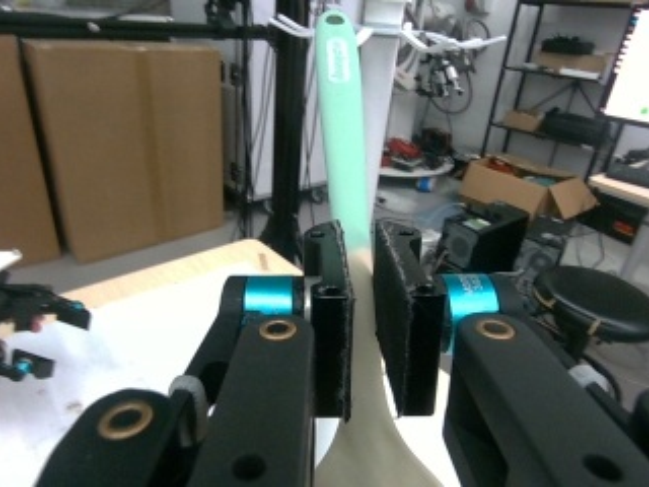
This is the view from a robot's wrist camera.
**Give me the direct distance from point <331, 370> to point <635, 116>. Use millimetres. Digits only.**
1780

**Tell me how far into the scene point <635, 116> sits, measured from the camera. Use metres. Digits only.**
1.468

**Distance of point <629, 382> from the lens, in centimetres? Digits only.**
148.0

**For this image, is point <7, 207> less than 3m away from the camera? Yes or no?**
Yes

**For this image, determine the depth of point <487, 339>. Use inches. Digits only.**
2.5

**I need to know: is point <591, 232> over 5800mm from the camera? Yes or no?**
No

